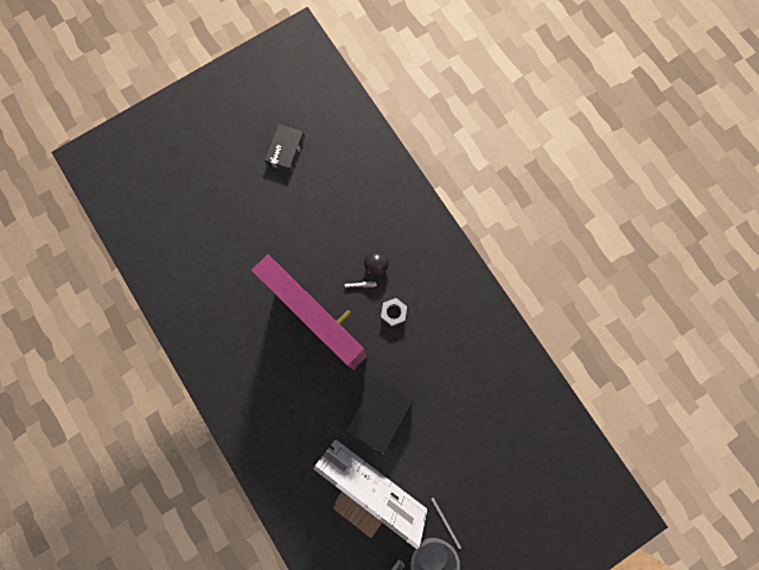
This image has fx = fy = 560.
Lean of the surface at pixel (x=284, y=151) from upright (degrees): 90°
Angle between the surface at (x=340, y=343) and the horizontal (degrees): 0°
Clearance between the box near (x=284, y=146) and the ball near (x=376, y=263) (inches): 7.8in
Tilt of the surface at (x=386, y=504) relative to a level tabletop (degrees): 73°
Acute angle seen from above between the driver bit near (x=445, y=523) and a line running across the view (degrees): 60°
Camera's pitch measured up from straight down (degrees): 11°
